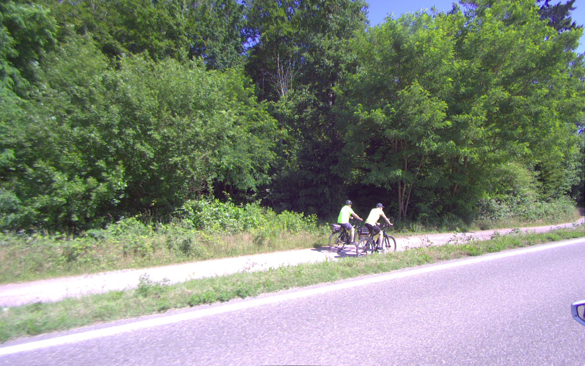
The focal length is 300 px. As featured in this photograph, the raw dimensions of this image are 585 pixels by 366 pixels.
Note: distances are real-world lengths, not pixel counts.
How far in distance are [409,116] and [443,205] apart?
7927 mm

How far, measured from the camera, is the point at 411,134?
1514cm

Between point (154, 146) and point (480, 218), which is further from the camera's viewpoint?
point (480, 218)

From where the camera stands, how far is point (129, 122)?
1047 centimetres

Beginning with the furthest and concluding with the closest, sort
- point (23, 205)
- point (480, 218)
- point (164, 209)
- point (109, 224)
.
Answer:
point (480, 218), point (164, 209), point (109, 224), point (23, 205)

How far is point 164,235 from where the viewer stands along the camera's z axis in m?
10.8

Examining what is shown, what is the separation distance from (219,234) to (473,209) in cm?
1458

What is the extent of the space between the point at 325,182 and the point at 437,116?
751cm

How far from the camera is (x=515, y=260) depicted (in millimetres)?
6211

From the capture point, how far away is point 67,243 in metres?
7.55

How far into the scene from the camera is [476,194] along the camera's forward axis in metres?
17.4

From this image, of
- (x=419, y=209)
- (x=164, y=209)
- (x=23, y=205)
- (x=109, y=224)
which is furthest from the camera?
(x=419, y=209)

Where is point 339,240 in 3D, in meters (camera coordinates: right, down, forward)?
(1.57, 1.84, 10.50)

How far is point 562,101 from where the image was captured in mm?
15154

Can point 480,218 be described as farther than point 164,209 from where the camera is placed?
Yes

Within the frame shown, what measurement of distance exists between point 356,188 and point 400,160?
12.3 feet

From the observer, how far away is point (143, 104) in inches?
402

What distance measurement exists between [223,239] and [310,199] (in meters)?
8.79

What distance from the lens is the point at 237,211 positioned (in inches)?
500

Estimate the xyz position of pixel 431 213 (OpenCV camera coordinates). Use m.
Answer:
(8.44, 1.71, 18.56)

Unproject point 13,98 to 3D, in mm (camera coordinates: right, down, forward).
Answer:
(-12234, -3592, 13036)

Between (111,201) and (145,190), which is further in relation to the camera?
(145,190)

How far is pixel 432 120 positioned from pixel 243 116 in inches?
404
